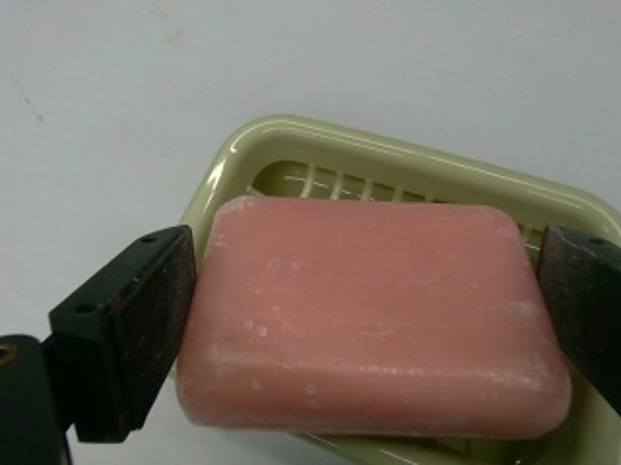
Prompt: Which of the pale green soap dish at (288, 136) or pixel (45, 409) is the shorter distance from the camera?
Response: pixel (45, 409)

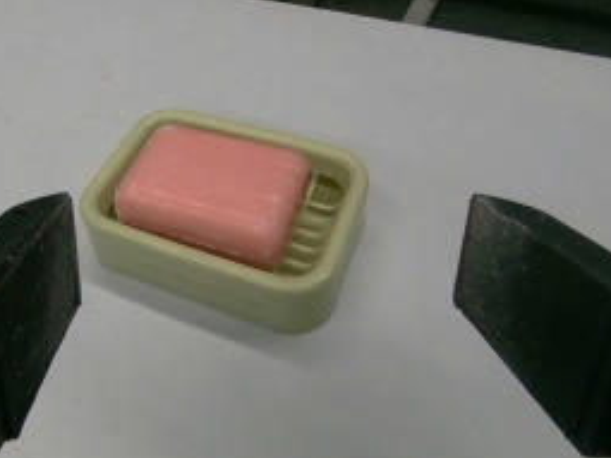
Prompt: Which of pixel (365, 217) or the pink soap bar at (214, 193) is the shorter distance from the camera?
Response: pink soap bar at (214, 193)

